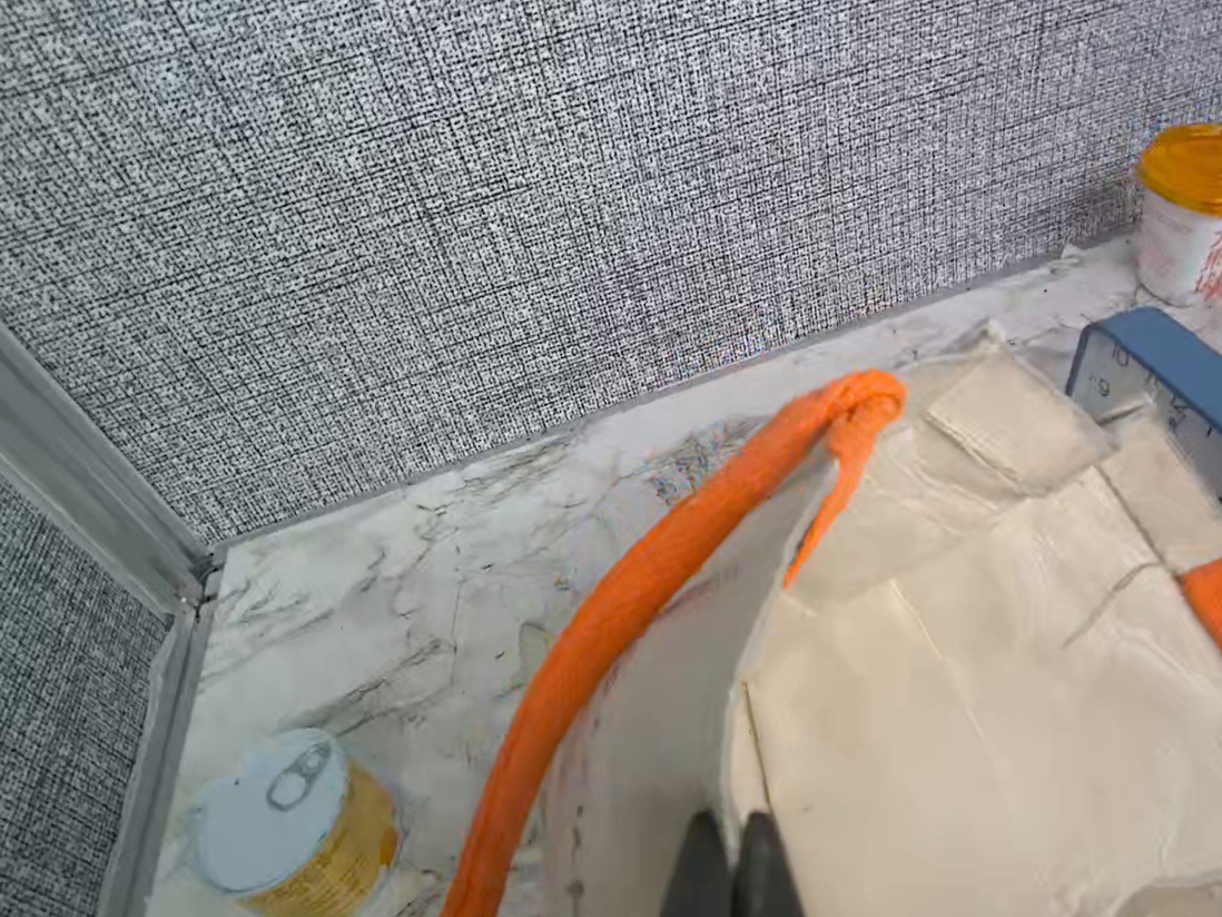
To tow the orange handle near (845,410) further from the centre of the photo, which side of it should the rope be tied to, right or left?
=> right
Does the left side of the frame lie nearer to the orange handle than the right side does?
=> no
